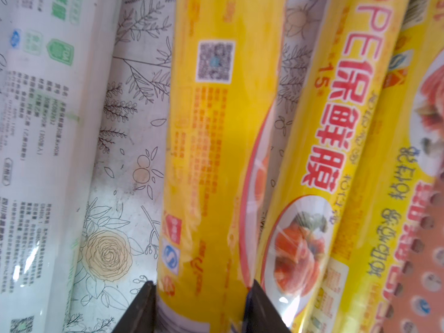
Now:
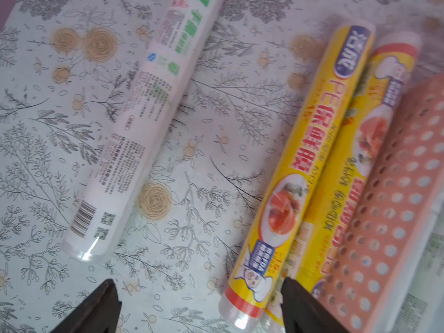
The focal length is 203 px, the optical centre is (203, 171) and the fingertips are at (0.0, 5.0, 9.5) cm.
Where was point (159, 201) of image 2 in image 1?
[114, 255]
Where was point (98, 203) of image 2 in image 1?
out of view
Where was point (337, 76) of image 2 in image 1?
out of view
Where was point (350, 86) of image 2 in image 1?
[399, 11]
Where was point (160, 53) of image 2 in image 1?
[26, 27]
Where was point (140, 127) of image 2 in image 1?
[29, 175]
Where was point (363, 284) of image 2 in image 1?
out of view
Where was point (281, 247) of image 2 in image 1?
[301, 314]
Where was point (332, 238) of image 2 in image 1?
[383, 288]
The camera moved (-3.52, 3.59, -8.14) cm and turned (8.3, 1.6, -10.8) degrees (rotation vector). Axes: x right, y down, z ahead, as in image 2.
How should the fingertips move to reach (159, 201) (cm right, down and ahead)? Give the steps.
Same point in image 1: (114, 255)
Lens distortion: small
Without the rotation = (114, 255) rotated by (-8.3, -1.6, 10.8) degrees = (82, 272)
Disparity in x = 82 - 159 = -77 px
Pixels from centre = 82 - 203 = -121 px
Depth = (focal length · move right - pixels from centre · move ahead) / disparity = (203 · (-3.52) - (-121) · (-8.14)) / (-77) = (-714.56 - 984.94) / (-77) = -1699.5 / (-77) = 22.1 cm
Right of the camera ≈ -4.7 cm
Down from the camera ≈ 3.1 cm
From the fingertips = (right, down, depth) - fingertips = (-4.7, 3.1, 22.1) - (0.0, 5.0, 9.5) = (-4.7, -1.9, 12.6) cm
Is that point where the fingertips would close? no
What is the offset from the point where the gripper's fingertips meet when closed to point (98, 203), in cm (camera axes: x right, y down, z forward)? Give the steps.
Same point in image 1: out of view, so can't triangulate
Estimated depth ≈ 17.7 cm
Right of the camera = (x - centre x) · depth / focal length = (98 - 203) · 17.7 / 203 = -9.2 cm
Down from the camera = (y - centre y) · depth / focal length = (203 - 171) · 17.7 / 203 = 2.8 cm
From the fingertips = (right, down, depth) - fingertips = (-9.2, 2.8, 17.7) - (0.0, 5.0, 9.5) = (-9.2, -2.2, 8.2) cm
Is that point where the fingertips would close? no
